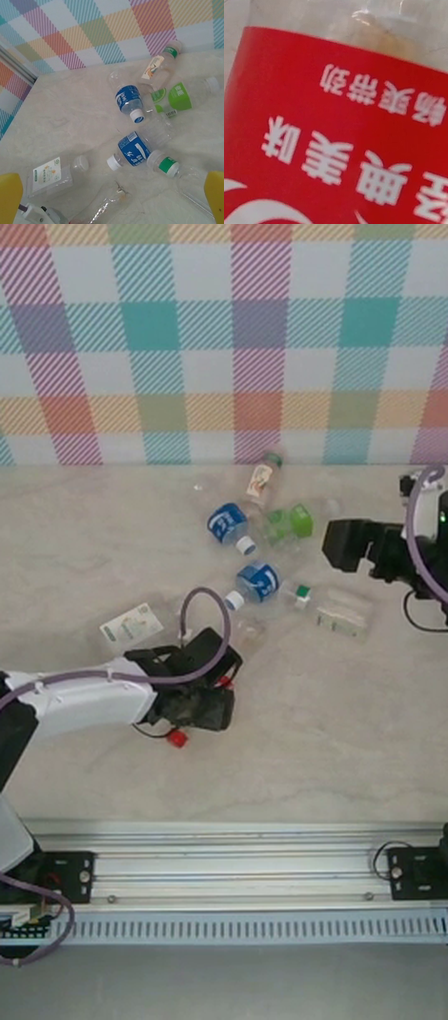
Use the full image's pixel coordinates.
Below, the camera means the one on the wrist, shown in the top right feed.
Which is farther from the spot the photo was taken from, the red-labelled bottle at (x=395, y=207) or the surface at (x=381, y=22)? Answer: the surface at (x=381, y=22)
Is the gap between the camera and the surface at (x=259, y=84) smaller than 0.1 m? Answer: yes
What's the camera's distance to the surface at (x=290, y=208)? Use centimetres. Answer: 5.3 cm
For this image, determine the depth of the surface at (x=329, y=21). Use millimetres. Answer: 98 mm
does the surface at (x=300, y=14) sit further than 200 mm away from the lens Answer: no
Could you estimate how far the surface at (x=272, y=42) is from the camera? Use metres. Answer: 0.061 m
